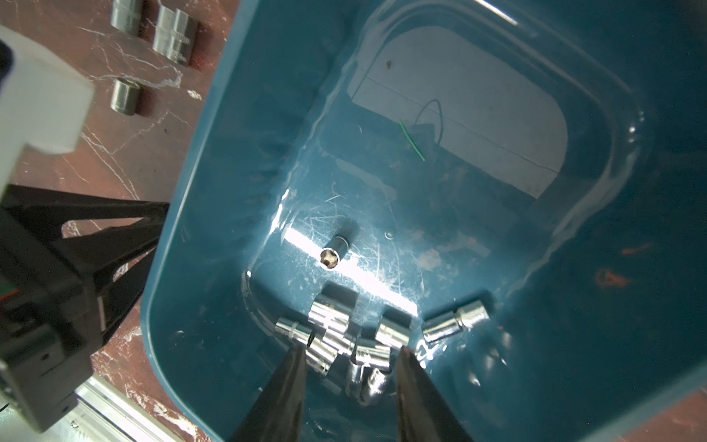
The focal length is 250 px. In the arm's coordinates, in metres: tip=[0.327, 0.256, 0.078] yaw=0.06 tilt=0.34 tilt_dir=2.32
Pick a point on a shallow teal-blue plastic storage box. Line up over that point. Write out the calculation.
Shallow teal-blue plastic storage box: at (543, 209)
Spot straight below the gripper: (371, 283)
Offset right in the picture ≈ 0.086 m
Offset up in the picture ≈ 0.048 m
Picture right, in the arm's axes = (cos(yaw), sin(yaw)) = (cos(0.06), sin(0.06)) = (0.998, 0.060)
Picture up, in the arm's axes = (-sin(yaw), cos(yaw)) = (-0.060, 0.998)
Move = offset right × picture right + offset up × picture up = 0.086 × (0.998, 0.060) + 0.048 × (-0.060, 0.998) = (0.083, 0.053) m
New position = tip + move = (0.327, 0.256) + (0.083, 0.053) = (0.410, 0.309) m
Distance to move = √(0.083² + 0.053²) = 0.098 m
Lined up before moving (within 0.02 m)? 0.098 ≥ 0.02, so no
